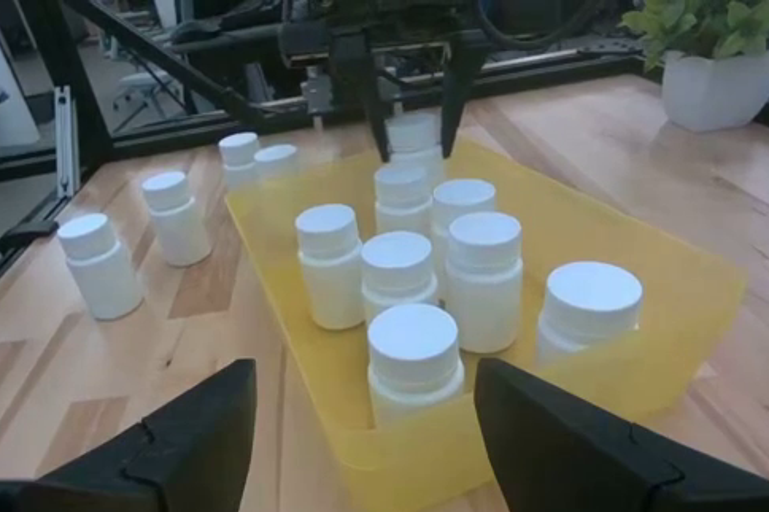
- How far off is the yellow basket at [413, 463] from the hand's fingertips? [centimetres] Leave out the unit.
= 10.2
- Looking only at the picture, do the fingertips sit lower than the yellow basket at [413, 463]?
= no
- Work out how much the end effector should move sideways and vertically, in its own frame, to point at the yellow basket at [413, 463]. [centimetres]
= 2.5 right, then 7.5 down
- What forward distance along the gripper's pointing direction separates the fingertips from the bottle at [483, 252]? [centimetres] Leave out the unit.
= 14.8
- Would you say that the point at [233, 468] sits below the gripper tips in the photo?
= yes
